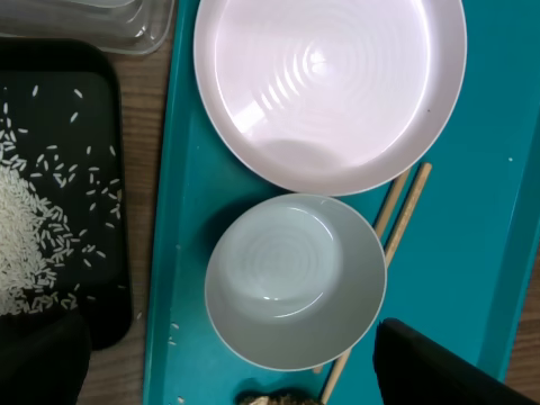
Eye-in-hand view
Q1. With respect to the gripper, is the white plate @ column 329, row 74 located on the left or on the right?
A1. Right!

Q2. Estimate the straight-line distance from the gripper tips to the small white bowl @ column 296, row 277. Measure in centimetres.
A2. approx 19.0 cm

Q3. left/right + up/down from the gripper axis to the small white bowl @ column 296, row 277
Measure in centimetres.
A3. The gripper should go 4.8 cm to the right and 10.0 cm down.

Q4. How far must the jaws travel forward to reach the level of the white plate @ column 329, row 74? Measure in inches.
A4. Still 7.8 in.

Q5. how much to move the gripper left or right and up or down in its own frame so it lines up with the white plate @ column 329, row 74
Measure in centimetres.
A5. The sideways and vertical offset from the gripper's axis to the white plate @ column 329, row 74 is 6.7 cm to the right and 4.1 cm up.

